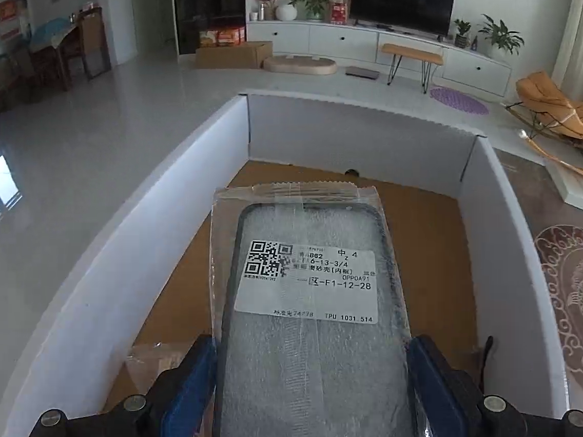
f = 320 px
### Need the white label's length. Use cm. Roughly is fine.
5

### What depth would a depth sensor at the camera report for the white open box? Use cm. Roughly is fine.
23

### The white label located at (307,282) and the white open box located at (500,261): distance? Use cm. Roughly is fine.
19

